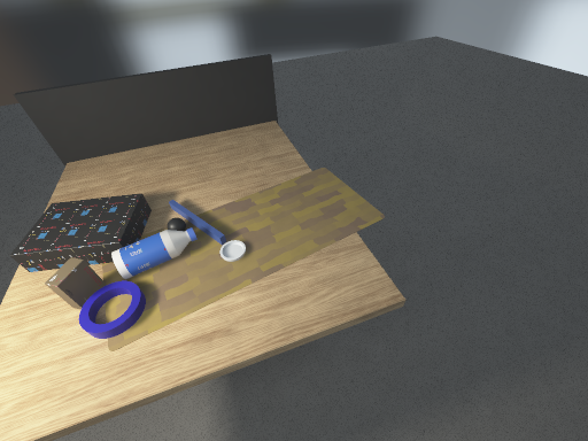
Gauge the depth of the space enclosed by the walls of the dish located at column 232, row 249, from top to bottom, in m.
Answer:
0.008
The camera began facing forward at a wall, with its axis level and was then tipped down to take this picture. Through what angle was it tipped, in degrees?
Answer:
44
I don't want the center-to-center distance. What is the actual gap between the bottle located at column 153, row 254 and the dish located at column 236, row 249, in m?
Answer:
0.060
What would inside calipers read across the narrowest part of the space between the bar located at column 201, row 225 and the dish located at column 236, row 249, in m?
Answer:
0.011
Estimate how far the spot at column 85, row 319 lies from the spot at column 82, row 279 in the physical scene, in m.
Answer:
0.077
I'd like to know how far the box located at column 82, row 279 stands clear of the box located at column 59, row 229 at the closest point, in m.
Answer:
0.052
